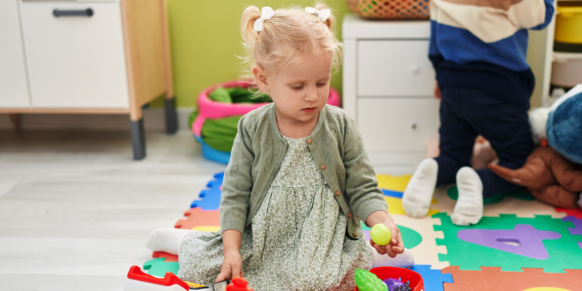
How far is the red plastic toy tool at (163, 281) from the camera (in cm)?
74.6
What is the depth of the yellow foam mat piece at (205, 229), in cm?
114.3
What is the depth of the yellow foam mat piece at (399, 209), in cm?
126.2
